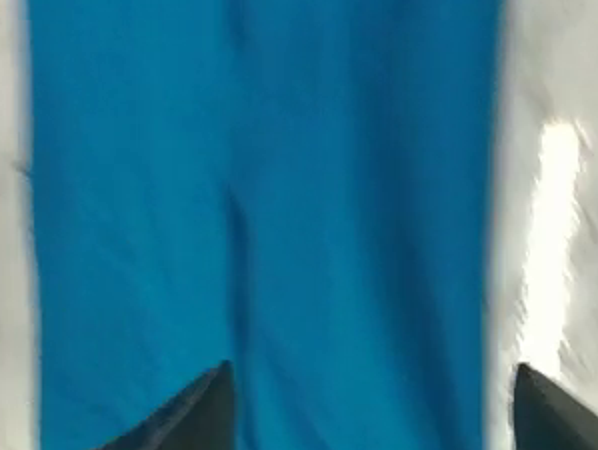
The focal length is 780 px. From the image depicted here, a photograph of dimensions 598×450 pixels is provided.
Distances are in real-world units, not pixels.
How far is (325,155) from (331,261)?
3.3 centimetres

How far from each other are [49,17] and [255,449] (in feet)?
0.592

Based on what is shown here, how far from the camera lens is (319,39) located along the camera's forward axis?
0.769 feet

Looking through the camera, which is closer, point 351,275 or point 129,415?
point 351,275

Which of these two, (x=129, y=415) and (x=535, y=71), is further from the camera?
(x=129, y=415)

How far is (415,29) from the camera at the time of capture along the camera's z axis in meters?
0.214

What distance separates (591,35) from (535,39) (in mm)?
15

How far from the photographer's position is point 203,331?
0.282 metres

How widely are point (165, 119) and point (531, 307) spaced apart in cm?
14.4

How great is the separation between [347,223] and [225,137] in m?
0.055

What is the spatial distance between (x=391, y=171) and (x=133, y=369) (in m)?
0.143

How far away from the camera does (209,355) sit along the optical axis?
281 millimetres

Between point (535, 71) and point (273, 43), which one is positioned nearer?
point (535, 71)

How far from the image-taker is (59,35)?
1.021 ft

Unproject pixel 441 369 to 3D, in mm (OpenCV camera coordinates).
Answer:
(42, 42, 225)

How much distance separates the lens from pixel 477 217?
215mm

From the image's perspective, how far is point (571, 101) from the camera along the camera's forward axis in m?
0.198

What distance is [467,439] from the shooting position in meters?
0.223

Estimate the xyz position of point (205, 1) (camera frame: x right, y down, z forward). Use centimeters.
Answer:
(-3.0, -7.2, 26.2)

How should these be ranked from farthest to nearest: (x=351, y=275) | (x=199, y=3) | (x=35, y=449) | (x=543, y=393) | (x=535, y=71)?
(x=35, y=449)
(x=199, y=3)
(x=351, y=275)
(x=535, y=71)
(x=543, y=393)

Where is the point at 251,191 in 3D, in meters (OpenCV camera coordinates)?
(-0.015, -0.011, 0.261)

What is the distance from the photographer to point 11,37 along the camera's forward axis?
13.20 inches

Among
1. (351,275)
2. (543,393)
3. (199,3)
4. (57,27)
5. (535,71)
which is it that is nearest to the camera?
(543,393)
